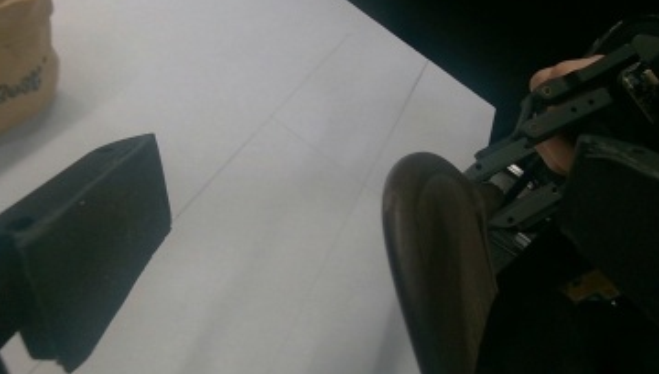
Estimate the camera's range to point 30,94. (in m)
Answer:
That's 0.21 meters.
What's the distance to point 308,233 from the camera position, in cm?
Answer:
It's 27 centimeters away.
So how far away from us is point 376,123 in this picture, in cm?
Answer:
Looks like 37 centimeters.
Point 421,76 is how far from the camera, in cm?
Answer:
Estimated at 46 centimeters.
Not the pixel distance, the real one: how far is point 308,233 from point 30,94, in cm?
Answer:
17 centimeters or so.
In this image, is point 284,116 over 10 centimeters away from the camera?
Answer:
yes
